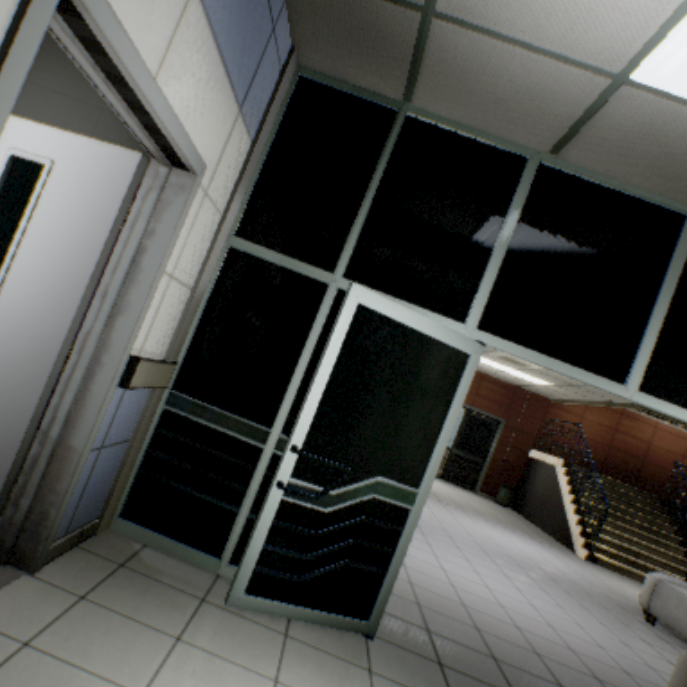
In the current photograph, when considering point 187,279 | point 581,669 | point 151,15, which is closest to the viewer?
point 151,15

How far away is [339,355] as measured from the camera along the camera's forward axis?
336cm

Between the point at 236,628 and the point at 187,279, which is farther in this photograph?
the point at 187,279

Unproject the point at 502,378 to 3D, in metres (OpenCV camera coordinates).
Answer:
(4.42, 0.98, 16.35)

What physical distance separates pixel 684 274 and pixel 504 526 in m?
9.08

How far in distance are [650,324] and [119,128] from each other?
363cm

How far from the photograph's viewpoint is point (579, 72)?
295 centimetres

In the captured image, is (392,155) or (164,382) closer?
(164,382)

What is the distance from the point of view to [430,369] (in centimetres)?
362

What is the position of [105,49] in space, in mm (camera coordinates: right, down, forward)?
(-753, -926, 1785)

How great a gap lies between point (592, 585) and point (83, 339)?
8785 mm

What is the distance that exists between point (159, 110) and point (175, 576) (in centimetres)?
255

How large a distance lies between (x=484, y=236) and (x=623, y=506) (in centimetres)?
1213

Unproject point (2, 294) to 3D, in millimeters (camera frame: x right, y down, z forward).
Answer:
(-1732, -251, 2839)

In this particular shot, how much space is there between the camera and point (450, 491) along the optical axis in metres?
14.3

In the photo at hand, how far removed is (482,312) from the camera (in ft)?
12.4

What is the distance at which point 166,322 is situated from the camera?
10.9 ft

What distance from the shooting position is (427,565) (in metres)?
6.00

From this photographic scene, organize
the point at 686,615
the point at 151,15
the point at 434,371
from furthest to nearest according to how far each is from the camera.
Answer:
the point at 686,615
the point at 434,371
the point at 151,15

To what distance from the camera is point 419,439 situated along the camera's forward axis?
364 centimetres

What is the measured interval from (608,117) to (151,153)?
7.98 feet

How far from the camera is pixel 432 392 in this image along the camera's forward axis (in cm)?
364

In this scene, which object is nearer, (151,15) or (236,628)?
(151,15)
